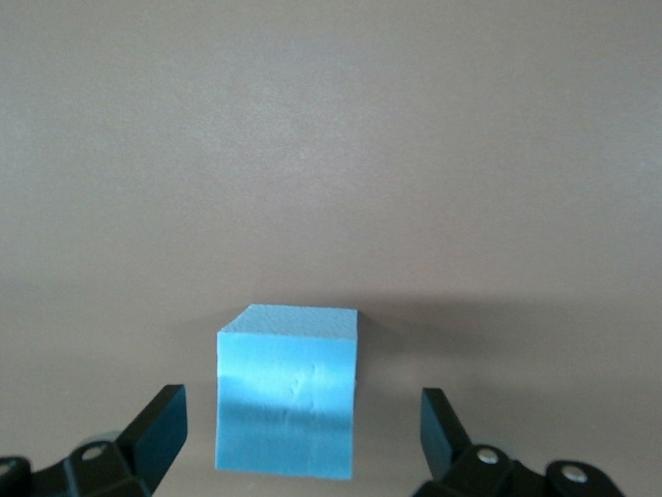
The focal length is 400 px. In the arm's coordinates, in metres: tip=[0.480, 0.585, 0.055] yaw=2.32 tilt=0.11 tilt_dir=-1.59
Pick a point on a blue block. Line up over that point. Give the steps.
Blue block: at (286, 356)
Spot straight below the gripper: (307, 395)
Gap right in the picture ≈ -0.008 m
Gap up in the picture ≈ 0.017 m
Picture right, in the arm's axes = (cos(yaw), sin(yaw)) = (cos(2.32), sin(2.32)) = (-0.681, 0.732)
Picture up, in the arm's axes = (-sin(yaw), cos(yaw)) = (-0.732, -0.681)
Move = gap right × picture right + gap up × picture up = -0.008 × (-0.681, 0.732) + 0.017 × (-0.732, -0.681) = (-0.007, -0.017) m
Goal = tip + move = (0.480, 0.585) + (-0.007, -0.017) = (0.473, 0.568) m
Distance to move = √((-0.007)² + (-0.017)²) = 0.018 m
Lined up already (within 0.02 m)? 0.018 < 0.02, so yes
